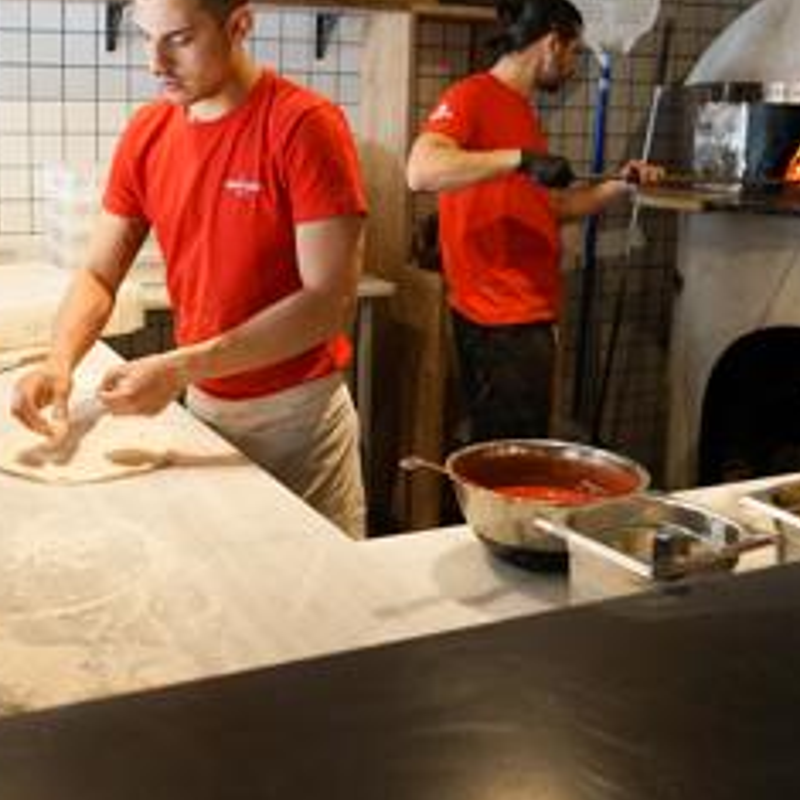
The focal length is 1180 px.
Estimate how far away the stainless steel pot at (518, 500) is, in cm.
152.0
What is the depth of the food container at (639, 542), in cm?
124.8
